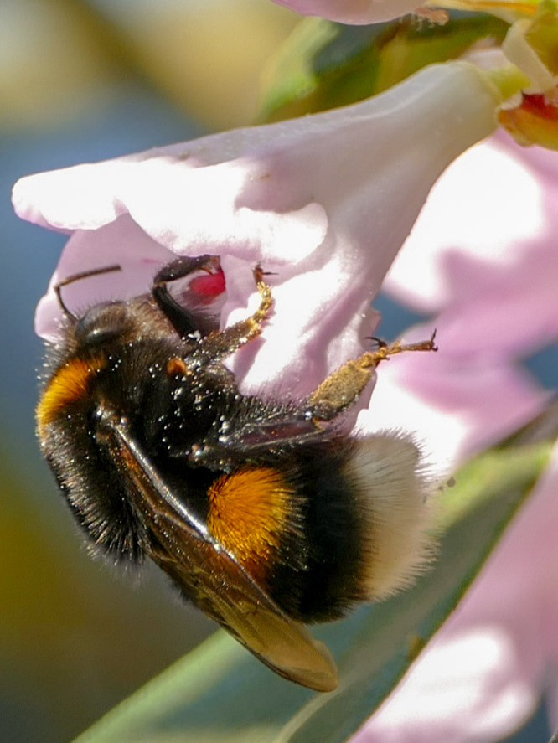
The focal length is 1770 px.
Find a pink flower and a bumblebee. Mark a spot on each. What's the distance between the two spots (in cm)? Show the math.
Pink flower: at (271, 217), depth ≈ 7.8 cm
Bumblebee: at (228, 470), depth ≈ 7.9 cm
Gap across the image ≈ 1.1 cm
Depth gap = 7.9 - 7.8 = 0.1 cm
Distance = √(gap across the image² + depth gap²) = √(1.1² + 0.1²) = 1.1 cm
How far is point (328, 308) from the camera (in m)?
0.08
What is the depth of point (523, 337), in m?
0.11
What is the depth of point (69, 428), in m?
0.08
